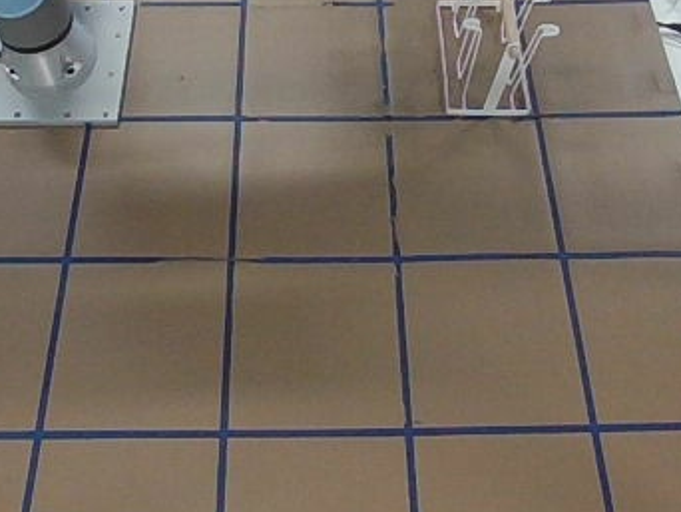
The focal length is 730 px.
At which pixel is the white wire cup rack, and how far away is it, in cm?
(486, 54), 123.0 cm
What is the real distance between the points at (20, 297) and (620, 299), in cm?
83.9
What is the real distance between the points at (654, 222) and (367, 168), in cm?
42.9
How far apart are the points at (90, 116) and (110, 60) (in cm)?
10.8
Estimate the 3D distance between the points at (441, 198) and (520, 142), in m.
0.165
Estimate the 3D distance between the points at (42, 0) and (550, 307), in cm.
84.1
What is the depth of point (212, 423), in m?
0.951
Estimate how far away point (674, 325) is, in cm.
100.3
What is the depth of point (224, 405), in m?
0.961
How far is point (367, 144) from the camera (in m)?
1.155
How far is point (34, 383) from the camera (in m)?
0.977
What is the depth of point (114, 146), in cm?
115.7
